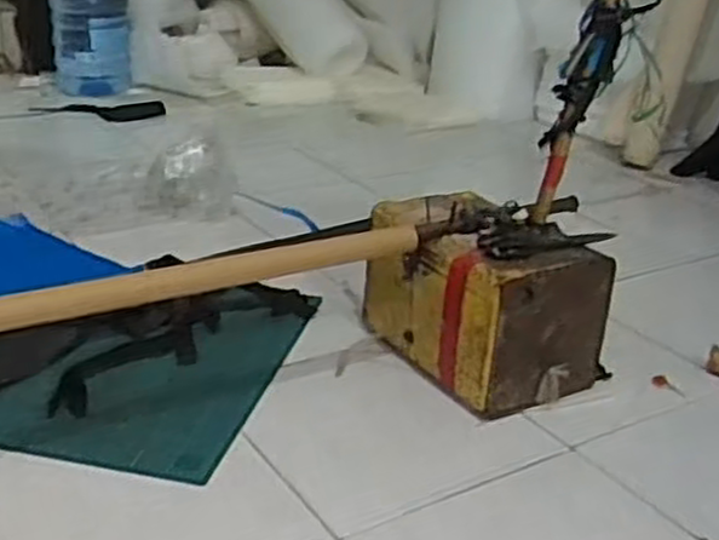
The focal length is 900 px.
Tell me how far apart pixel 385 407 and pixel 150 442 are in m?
0.34

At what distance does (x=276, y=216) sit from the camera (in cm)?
195.5

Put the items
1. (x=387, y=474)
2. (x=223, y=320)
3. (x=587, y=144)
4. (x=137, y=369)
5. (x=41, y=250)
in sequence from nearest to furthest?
(x=387, y=474) → (x=137, y=369) → (x=223, y=320) → (x=41, y=250) → (x=587, y=144)

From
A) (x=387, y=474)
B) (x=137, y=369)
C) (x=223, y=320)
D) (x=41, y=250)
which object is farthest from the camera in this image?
(x=41, y=250)

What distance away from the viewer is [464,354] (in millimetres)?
1314

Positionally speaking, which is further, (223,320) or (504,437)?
(223,320)

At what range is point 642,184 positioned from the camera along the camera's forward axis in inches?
91.10

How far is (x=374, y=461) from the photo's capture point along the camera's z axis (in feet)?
4.03

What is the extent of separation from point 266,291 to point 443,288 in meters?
0.43

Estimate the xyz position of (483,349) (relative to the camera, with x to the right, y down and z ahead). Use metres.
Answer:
(0.174, 0.111, 1.270)

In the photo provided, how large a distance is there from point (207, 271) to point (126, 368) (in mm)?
289

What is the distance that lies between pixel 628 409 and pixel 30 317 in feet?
3.21

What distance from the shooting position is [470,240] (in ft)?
4.34

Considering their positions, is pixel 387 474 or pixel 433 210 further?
pixel 433 210

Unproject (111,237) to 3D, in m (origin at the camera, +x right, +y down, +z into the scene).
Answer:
(-0.530, -0.069, 1.922)

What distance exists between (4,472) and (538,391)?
736mm

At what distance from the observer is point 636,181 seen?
2.32 meters

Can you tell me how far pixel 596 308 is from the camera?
1316 millimetres

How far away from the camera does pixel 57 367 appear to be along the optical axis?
1374 millimetres

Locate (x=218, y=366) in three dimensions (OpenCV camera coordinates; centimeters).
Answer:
(-22.0, 14.9, 141.2)

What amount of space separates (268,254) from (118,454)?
1.518 feet

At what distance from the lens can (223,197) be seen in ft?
6.60
